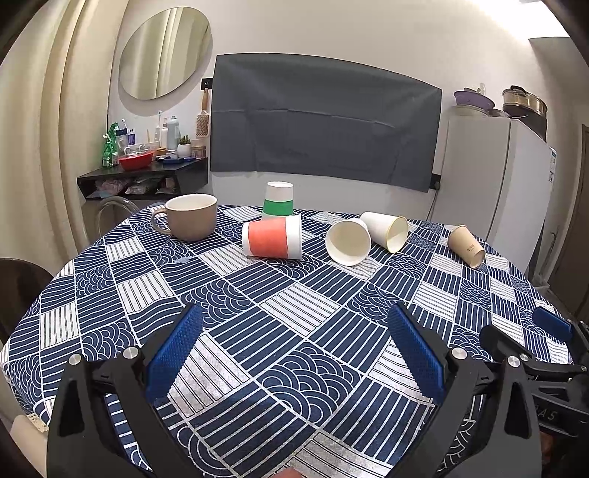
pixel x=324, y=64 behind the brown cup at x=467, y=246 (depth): 0.443 m
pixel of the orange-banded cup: x=272, y=241
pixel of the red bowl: x=136, y=162
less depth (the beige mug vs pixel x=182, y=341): pixel x=182, y=341
